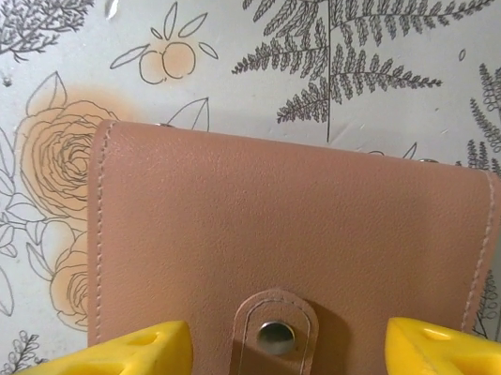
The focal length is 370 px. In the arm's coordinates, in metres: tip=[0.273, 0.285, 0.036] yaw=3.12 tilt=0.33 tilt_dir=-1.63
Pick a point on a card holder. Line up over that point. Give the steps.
Card holder: pixel (291, 255)
Going straight down, the gripper lands at: (288, 337)
Error right in the image ≈ 0.002 m
Error up in the image ≈ 0.020 m
Image right, in the arm's axes = (cos(yaw), sin(yaw)) = (cos(3.12), sin(3.12)) = (-1.000, 0.022)
Image up, in the arm's axes = (-sin(yaw), cos(yaw)) = (-0.022, -1.000)
Move = error right * image right + error up * image up = 0.002 * (-1.000, 0.022) + 0.020 * (-0.022, -1.000) = (-0.002, -0.020) m
New position = tip + move = (0.273, 0.285) + (-0.002, -0.020) = (0.271, 0.265) m
Distance to move = sqrt((-0.002)^2 + (-0.020)^2) = 0.02010 m
Lined up before moving (within 0.02 m)? 0.02010 >= 0.02, so no
